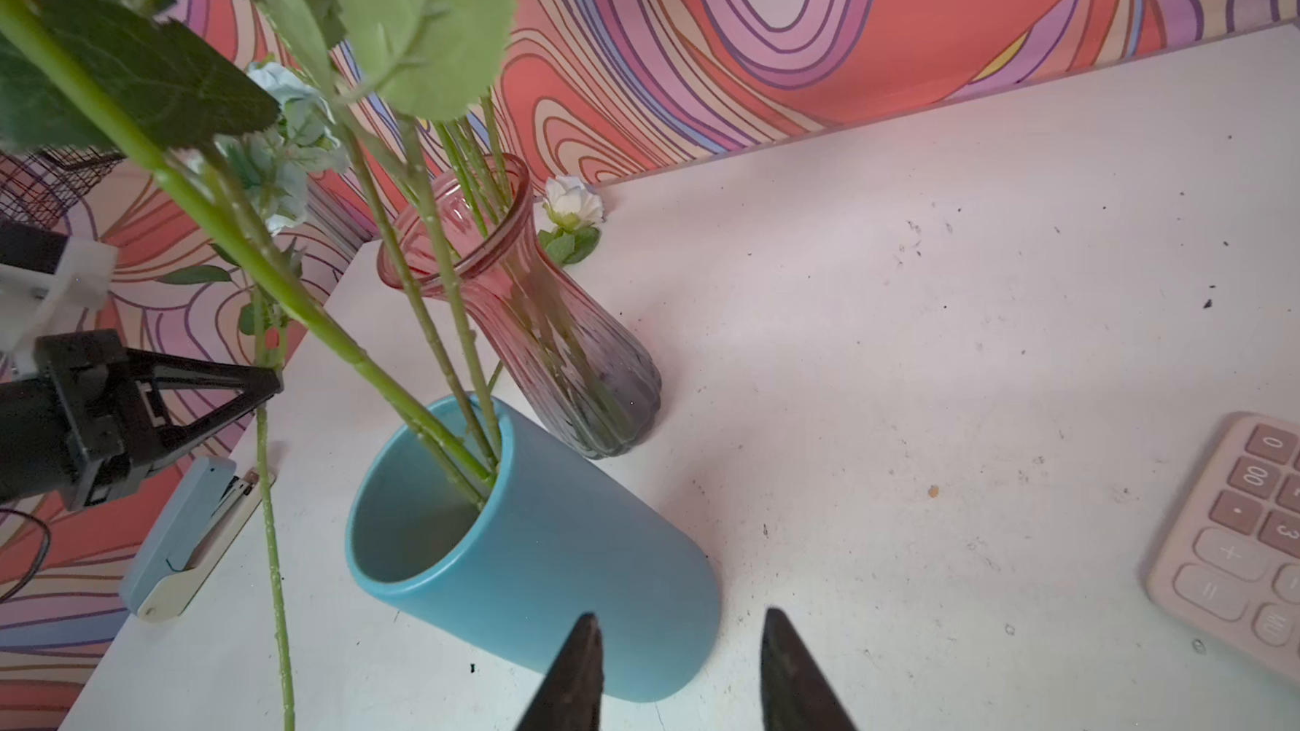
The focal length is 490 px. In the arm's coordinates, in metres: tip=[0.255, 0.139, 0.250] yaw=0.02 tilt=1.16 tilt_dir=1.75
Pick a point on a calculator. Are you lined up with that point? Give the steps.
Calculator: pixel (1247, 564)
Spot straight below the gripper: (818, 728)
Offset right in the picture: about 0.213 m
Offset up in the picture: about 0.058 m
Picture right, in the arm's axes = (cos(yaw), sin(yaw)) = (cos(0.02), sin(0.02)) = (1.000, 0.020)
Picture up, in the arm's axes = (-sin(yaw), cos(yaw)) = (-0.020, 1.000)
Move = offset right * picture right + offset up * picture up = 0.213 * (1.000, 0.020) + 0.058 * (-0.020, 1.000) = (0.212, 0.062) m
Goal = tip + move = (0.255, 0.139) + (0.212, 0.062) = (0.467, 0.201) m
Distance to move = sqrt(0.212^2 + 0.062^2) = 0.221 m
Lined up (within 0.02 m)? 0.221 >= 0.02, so no
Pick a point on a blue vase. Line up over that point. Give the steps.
Blue vase: pixel (566, 549)
Spot straight below the gripper: (818, 728)
Offset right in the picture: about -0.068 m
Offset up in the picture: about 0.043 m
Picture right, in the arm's axes = (cos(yaw), sin(yaw)) = (cos(0.02), sin(0.02)) = (1.000, 0.020)
Picture up, in the arm's axes = (-sin(yaw), cos(yaw)) = (-0.020, 1.000)
Move = offset right * picture right + offset up * picture up = -0.068 * (1.000, 0.020) + 0.043 * (-0.020, 1.000) = (-0.069, 0.042) m
Goal = tip + move = (0.255, 0.139) + (-0.069, 0.042) = (0.186, 0.181) m
Distance to move = sqrt((-0.069)^2 + 0.042^2) = 0.081 m
Lined up before the move (within 0.02 m)? 0.081 >= 0.02, so no
